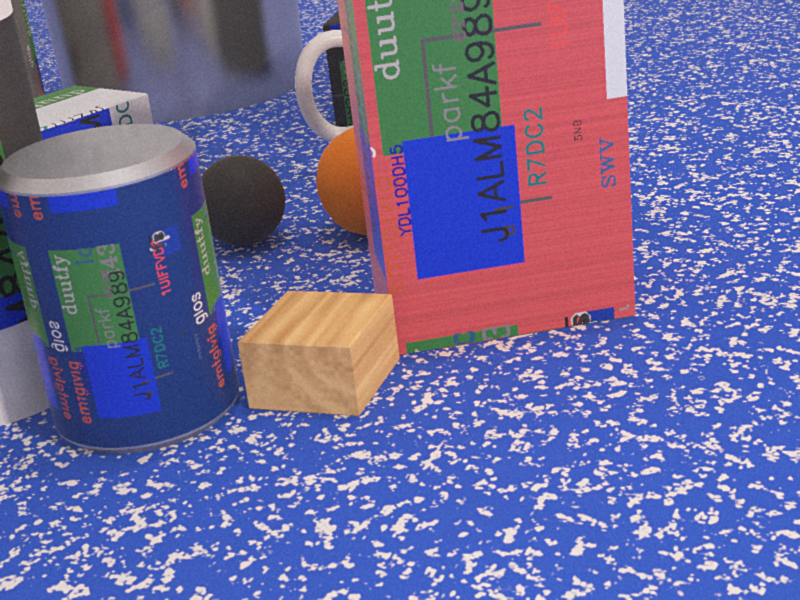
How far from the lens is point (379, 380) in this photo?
0.50 metres

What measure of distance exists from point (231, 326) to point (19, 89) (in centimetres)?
14.6

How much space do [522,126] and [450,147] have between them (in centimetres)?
3.0

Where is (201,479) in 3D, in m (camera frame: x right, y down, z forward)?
(-0.072, 0.065, 0.451)

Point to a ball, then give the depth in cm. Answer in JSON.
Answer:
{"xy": [243, 200], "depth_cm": 64.0}

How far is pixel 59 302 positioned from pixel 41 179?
1.78 inches

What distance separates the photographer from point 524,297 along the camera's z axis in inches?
20.64

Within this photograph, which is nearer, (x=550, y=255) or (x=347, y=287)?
(x=550, y=255)

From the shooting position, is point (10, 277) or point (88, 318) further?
point (10, 277)

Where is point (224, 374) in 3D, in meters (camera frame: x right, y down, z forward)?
(-0.068, 0.029, 0.486)

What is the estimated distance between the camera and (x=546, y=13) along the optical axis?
0.48 metres

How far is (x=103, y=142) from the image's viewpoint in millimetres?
469

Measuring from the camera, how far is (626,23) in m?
1.07

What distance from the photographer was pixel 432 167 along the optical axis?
0.50 metres

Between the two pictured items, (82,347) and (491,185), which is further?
(491,185)

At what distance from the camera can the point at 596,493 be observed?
41.5 centimetres

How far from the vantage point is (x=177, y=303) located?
0.46 m

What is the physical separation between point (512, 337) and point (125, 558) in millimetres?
195
